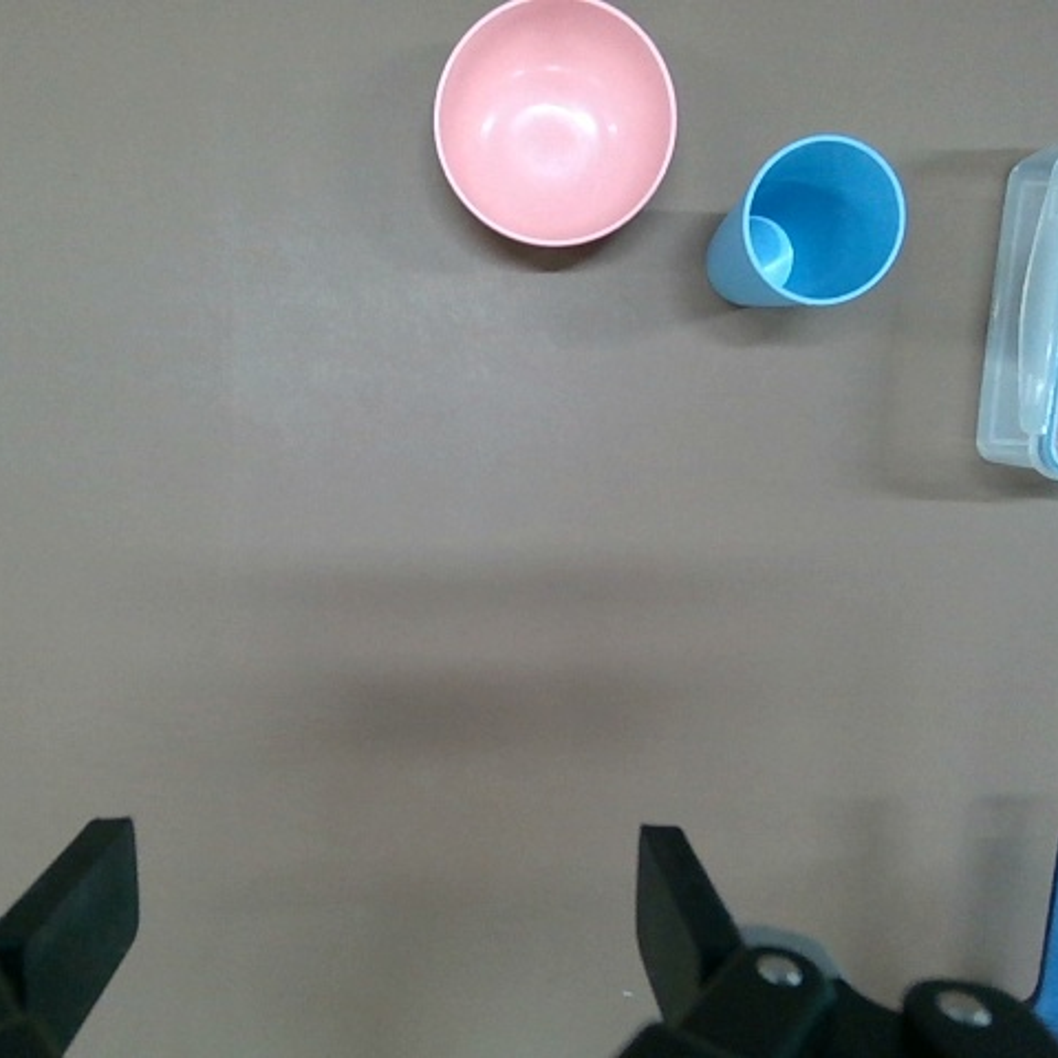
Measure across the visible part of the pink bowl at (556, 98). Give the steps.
Actual size ≈ 13.4 cm
Opposite edges: (435, 123), (675, 123)
Size in pixels = 675 − 435 = 240 px
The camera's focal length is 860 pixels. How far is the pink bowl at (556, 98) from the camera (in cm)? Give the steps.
Depth = focal length × actual size ÷ size in pixels = 860 × 13.4 ÷ 240 = 48.0 cm
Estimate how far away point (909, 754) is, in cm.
57.0
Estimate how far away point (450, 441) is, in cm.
54.2
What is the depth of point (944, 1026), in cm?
9.3
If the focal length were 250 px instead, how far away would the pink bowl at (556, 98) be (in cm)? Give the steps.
Depth = focal length × actual size ÷ size in pixels = 250 × 13.4 ÷ 240 = 14.0 cm
